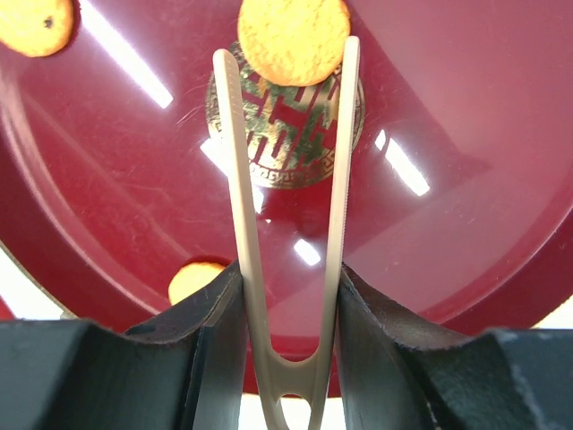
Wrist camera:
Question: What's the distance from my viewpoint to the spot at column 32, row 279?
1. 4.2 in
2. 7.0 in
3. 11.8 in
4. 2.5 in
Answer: 2. 7.0 in

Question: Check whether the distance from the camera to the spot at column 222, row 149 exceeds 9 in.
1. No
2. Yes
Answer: 1. No

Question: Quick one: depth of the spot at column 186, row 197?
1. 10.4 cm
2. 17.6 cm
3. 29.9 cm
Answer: 2. 17.6 cm

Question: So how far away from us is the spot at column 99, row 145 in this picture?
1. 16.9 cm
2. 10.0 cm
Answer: 1. 16.9 cm

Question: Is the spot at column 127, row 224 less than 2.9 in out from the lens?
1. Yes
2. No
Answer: 2. No

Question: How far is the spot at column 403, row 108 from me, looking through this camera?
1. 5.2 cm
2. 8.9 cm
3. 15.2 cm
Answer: 3. 15.2 cm

